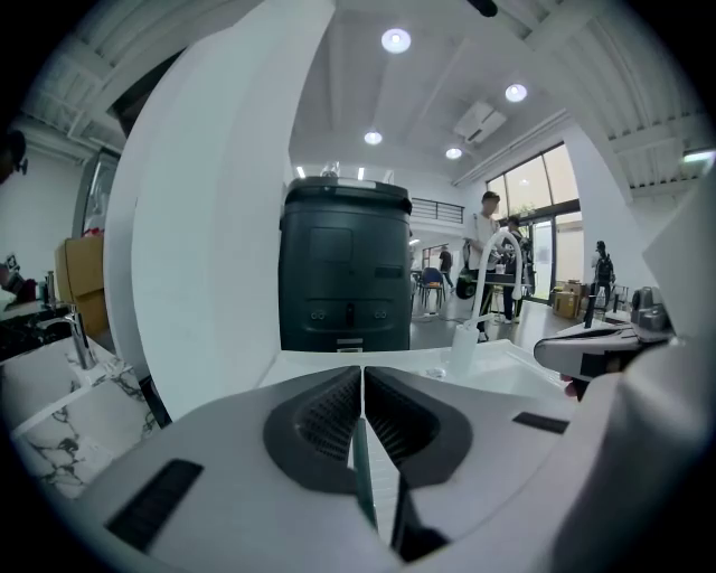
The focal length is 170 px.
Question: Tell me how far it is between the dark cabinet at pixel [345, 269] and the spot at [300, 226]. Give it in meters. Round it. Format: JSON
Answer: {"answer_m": 0.2}

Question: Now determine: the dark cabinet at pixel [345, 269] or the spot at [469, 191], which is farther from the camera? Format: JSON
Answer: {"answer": "spot at [469, 191]"}

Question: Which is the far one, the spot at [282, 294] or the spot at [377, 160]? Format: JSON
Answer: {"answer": "spot at [377, 160]"}

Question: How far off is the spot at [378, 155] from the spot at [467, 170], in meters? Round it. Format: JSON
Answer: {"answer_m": 3.4}

